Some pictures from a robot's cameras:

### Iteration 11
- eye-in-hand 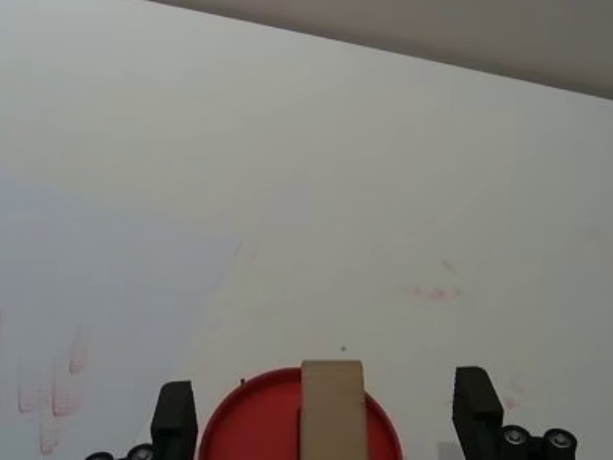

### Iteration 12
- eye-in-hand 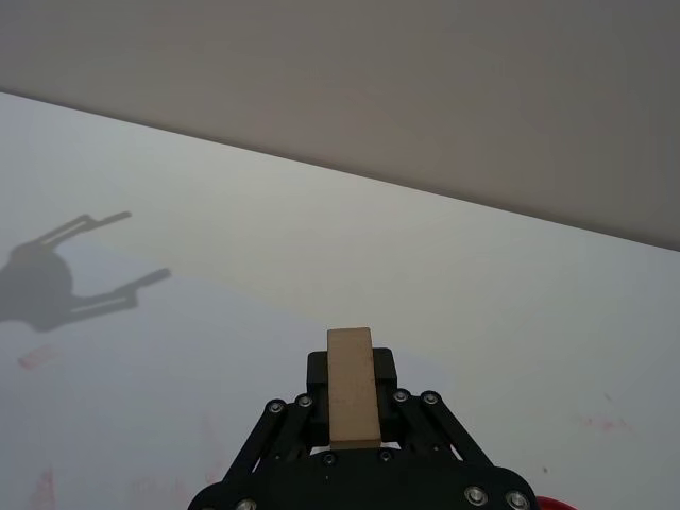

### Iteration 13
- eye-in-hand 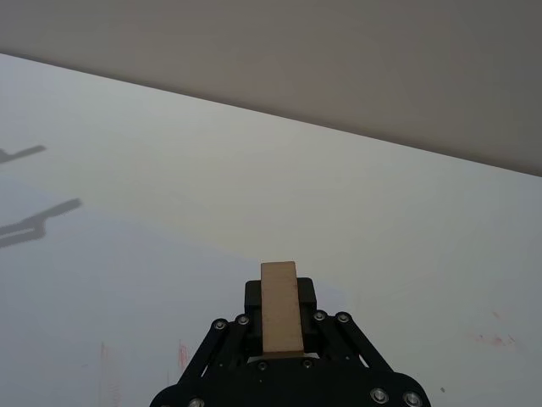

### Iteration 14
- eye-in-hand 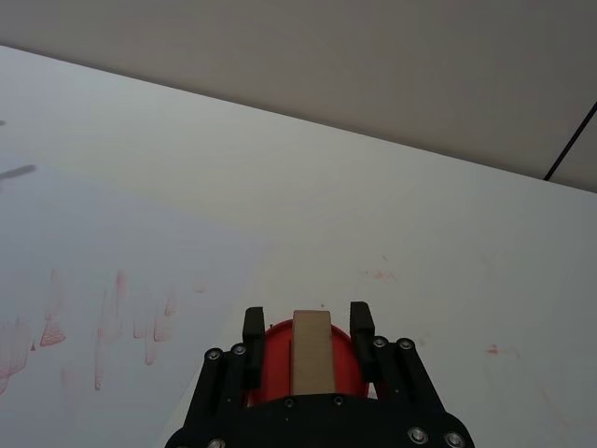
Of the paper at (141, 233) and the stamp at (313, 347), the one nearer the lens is the stamp.
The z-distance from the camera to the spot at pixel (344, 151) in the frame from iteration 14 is 359mm.
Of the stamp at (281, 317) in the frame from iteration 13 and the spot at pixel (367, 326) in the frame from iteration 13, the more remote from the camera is the spot at pixel (367, 326) in the frame from iteration 13.
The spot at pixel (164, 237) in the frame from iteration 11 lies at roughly 267mm from the camera.
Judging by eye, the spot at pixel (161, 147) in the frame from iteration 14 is 334mm from the camera.
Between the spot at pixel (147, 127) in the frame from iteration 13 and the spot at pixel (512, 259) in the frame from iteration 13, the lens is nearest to the spot at pixel (512, 259) in the frame from iteration 13.
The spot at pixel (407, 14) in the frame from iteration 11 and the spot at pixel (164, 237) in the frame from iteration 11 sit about 208mm from each other.
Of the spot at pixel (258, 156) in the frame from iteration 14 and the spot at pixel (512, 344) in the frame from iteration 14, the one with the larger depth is the spot at pixel (258, 156) in the frame from iteration 14.
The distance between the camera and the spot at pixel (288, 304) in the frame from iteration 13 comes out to 148mm.
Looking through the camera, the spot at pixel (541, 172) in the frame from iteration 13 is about 302mm away.
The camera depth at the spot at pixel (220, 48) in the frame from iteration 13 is 324mm.
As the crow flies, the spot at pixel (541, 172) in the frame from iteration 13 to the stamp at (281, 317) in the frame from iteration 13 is 301mm.
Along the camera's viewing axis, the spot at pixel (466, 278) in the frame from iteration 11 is 264mm out.
